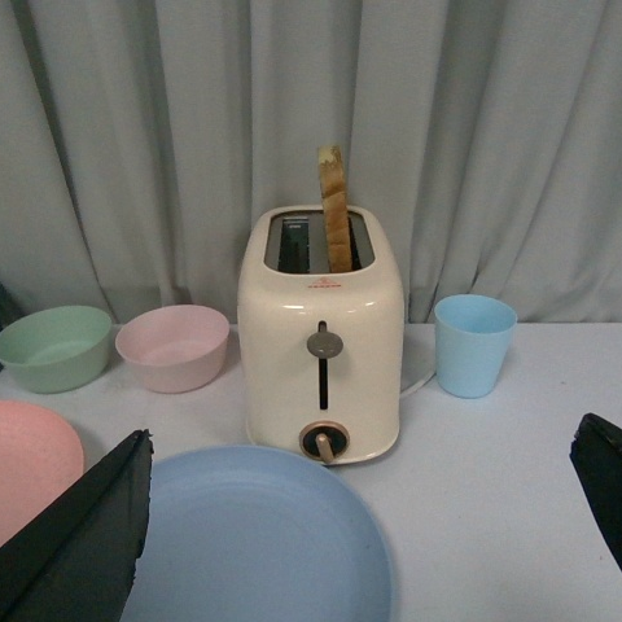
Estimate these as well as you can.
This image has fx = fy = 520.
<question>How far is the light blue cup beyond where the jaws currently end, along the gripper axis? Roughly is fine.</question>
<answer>about 32 cm</answer>
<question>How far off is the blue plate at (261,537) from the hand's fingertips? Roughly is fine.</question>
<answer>about 31 cm</answer>
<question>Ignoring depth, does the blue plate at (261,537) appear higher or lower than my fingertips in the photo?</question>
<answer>lower</answer>
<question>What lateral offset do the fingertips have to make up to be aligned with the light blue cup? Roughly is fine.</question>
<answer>right by 16 cm</answer>
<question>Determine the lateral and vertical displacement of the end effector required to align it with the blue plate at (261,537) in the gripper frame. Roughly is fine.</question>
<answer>left by 4 cm / down by 25 cm</answer>
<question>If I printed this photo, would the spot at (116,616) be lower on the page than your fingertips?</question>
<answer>yes</answer>
